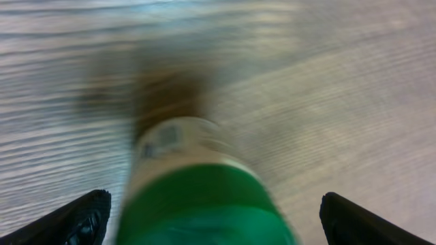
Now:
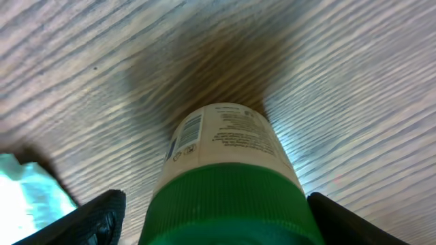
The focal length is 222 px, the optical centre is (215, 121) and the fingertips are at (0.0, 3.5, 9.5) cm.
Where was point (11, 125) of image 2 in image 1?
out of view
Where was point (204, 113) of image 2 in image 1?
[182, 124]
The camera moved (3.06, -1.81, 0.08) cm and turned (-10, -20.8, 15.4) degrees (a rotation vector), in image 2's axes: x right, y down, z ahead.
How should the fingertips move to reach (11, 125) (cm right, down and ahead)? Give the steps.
Match in image 1: out of view, so can't triangulate
Depth by eye ≈ 14.0 cm
Right of the camera ≈ -13.1 cm
Down from the camera ≈ 0.3 cm
Offset = (right, down, depth) − fingertips = (-13.1, 0.3, 14.0) − (0.0, 3.5, 9.5) = (-13.1, -3.2, 4.5) cm
Between the fingers? no
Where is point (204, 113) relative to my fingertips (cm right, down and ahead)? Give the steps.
Match in image 1: (182, 124)
Lens distortion: small
With the camera's turn undone = (182, 124) rotated by (10, 20.8, -15.4) degrees = (260, 83)
Disparity in x = 260 − 204 = 56 px
Pixels from centre = 260 − 215 = 45 px
Depth = (focal length × move right − pixels from centre × move ahead) ÷ disparity = (222 × 3.06 − 45 × 0.08) ÷ 56 = (679.32 − 3.6) ÷ 56 = 675.72 ÷ 56 = 12.1 cm
Right of the camera = (x − centre x) × depth ÷ focal length = (204 − 215) × 12.1 ÷ 222 = -0.6 cm
Down from the camera = (y − centre y) × depth ÷ focal length = (113 − 121) × 12.1 ÷ 222 = -0.4 cm
Offset = (right, down, depth) − fingertips = (-0.6, -0.4, 12.1) − (0.0, 3.5, 9.5) = (-0.6, -3.9, 2.6) cm
Between the fingers? no
